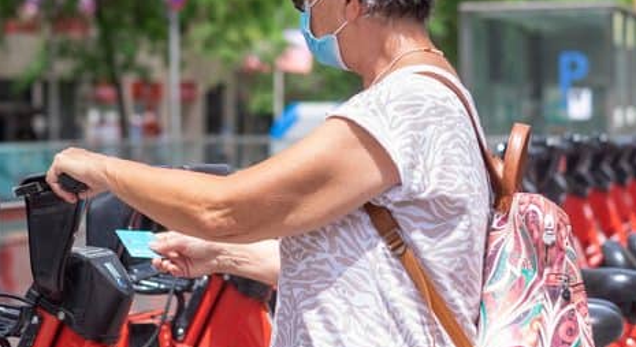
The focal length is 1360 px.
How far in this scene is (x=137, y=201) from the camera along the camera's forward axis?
6.88ft

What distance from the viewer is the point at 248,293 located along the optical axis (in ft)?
10.4

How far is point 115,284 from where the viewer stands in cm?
237

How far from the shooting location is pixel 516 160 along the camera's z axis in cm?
219

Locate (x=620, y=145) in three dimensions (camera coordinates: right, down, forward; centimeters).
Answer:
(149, -14, 670)

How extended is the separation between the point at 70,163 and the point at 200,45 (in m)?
24.2

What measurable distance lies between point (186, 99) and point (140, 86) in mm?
3157

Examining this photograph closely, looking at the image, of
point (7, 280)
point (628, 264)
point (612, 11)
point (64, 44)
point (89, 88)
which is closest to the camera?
point (628, 264)

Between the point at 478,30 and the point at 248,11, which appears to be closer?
the point at 478,30

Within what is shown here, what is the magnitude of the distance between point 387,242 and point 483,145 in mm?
244

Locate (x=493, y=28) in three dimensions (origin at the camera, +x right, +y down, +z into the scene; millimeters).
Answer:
(2073, -1725, 16091)

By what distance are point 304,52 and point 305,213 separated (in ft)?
113

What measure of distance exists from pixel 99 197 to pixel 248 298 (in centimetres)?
42

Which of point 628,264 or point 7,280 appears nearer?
point 628,264

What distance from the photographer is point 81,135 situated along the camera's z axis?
36.5m

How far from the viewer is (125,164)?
211 centimetres

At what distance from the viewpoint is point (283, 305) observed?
7.08ft

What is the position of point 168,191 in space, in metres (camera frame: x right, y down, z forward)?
(-0.23, 0.03, 2.07)

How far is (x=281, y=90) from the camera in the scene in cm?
3968

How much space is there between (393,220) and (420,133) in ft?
0.46

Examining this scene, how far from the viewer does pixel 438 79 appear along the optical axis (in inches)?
82.3

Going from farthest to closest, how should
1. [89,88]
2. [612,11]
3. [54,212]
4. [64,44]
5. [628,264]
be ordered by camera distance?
[89,88], [64,44], [612,11], [628,264], [54,212]

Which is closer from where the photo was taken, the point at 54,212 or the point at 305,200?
the point at 305,200
